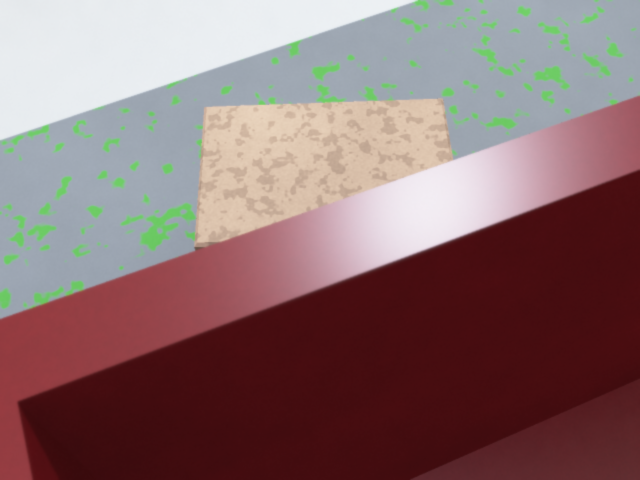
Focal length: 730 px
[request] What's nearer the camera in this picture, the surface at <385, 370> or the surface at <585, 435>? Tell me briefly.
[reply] Closer: the surface at <385, 370>
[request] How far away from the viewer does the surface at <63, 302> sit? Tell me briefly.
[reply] About 8.1 cm.
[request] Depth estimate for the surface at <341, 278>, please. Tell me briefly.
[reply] Around 8.2 cm.
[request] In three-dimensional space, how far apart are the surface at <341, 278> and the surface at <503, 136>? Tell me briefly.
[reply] Somewhere around 18.2 cm.
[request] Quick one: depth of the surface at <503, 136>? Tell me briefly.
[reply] Looks like 24.9 cm.
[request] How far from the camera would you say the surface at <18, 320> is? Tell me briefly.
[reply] 8.0 cm, roughly.
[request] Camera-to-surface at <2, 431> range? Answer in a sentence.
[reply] It's roughly 7.3 cm from the lens.
